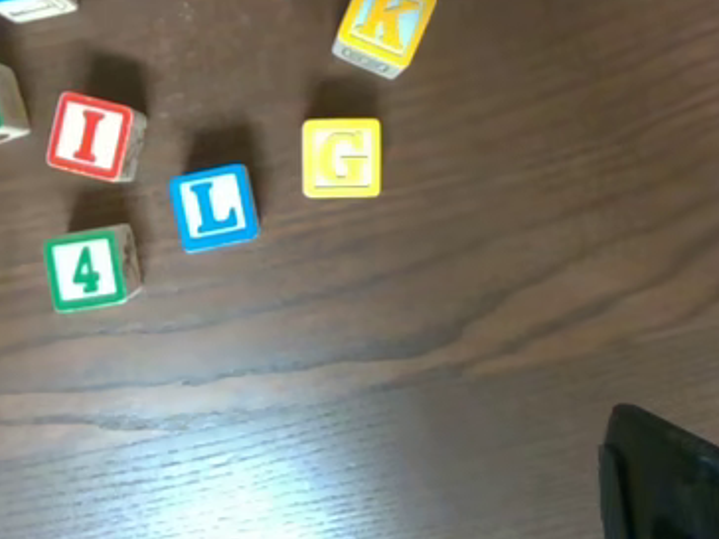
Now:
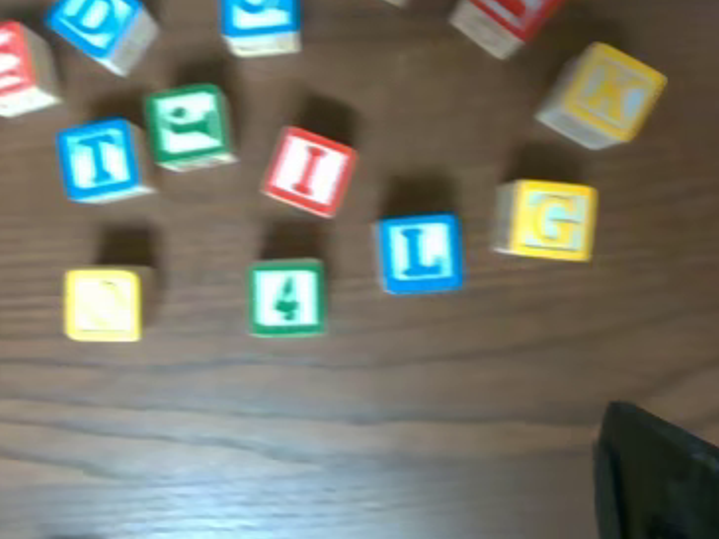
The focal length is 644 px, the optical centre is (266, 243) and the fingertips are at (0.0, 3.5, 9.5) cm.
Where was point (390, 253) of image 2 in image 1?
[183, 211]
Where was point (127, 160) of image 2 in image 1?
out of view
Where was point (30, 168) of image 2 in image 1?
out of view
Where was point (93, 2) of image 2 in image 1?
out of view
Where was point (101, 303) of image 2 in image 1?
out of view
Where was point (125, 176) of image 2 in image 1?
out of view
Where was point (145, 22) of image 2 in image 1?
out of view
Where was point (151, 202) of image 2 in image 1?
out of view
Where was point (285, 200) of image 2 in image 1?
[70, 169]
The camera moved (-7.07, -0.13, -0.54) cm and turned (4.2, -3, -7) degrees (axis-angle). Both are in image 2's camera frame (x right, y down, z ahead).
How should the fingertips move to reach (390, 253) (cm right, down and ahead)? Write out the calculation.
Same point in image 1: (183, 211)
Lens distortion: small
Without the rotation = (183, 211) rotated by (-4.2, 3, 7) degrees = (219, 250)
Shift in x = 219 − 390 = -171 px
Pixels from centre = 219 − 266 = -47 px
Depth = (focal length × move right − pixels from centre × move ahead) ÷ shift = (644 × (-7.07) − (-47) × (-0.54)) ÷ (-171) = (-4553.08 − 25.38) ÷ (-171) = -4578.46 ÷ (-171) = 26.8 cm
Right of the camera = (x − centre x) × depth ÷ focal length = (390 − 266) × 26.8 ÷ 644 = 5.2 cm
Down from the camera = (y − centre y) × depth ÷ focal length = (253 − 243) × 26.8 ÷ 644 = 0.4 cm
From the fingertips = (right, down, depth) − fingertips = (5.2, 0.4, 26.8) − (0.0, 3.5, 9.5) = (5.2, -3.1, 17.3) cm
Between the fingers? no
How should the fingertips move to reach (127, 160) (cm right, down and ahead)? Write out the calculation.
Same point in image 1: out of view, so can't triangulate
Estimated depth ≈ 27.1 cm
Right of the camera = (x − centre x) × depth ÷ focal length = (127 − 266) × 27.1 ÷ 644 = -5.8 cm
Down from the camera = (y − centre y) × depth ÷ focal length = (160 − 243) × 27.1 ÷ 644 = -3.5 cm
From the fingertips = (right, down, depth) − fingertips = (-5.8, -3.5, 27.1) − (0.0, 3.5, 9.5) = (-5.8, -7.0, 17.6) cm
Between the fingers? no
